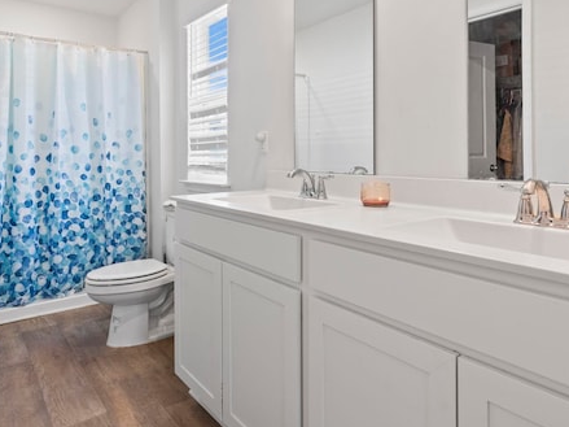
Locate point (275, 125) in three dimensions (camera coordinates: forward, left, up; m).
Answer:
(2.23, 0.04, 0.45)

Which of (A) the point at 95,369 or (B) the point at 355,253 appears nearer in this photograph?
(B) the point at 355,253

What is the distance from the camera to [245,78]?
2445 mm

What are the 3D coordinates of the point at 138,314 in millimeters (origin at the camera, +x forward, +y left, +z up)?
(2577, 844, -584)

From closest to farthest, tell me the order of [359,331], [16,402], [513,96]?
[359,331] < [513,96] < [16,402]

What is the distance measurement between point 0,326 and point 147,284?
118 centimetres

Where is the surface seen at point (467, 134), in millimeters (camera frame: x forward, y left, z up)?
(1394, -584, 252)

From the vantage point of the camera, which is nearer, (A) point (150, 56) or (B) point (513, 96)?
(B) point (513, 96)

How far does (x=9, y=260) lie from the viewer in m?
2.95

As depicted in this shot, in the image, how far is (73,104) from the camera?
10.2ft

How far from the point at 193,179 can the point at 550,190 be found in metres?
2.31

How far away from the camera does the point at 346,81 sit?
1.80 metres

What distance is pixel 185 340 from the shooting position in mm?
1896

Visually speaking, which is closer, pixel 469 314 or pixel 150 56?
pixel 469 314

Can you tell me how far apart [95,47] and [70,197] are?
1095 mm

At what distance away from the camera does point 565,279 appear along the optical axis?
2.19 ft

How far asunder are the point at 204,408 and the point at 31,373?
3.27 feet

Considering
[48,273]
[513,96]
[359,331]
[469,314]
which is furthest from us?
[48,273]

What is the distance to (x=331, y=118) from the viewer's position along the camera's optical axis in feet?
6.22

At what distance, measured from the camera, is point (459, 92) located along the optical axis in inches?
55.0

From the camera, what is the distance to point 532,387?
2.37ft

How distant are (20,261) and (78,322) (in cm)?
57

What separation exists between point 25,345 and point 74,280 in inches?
27.2
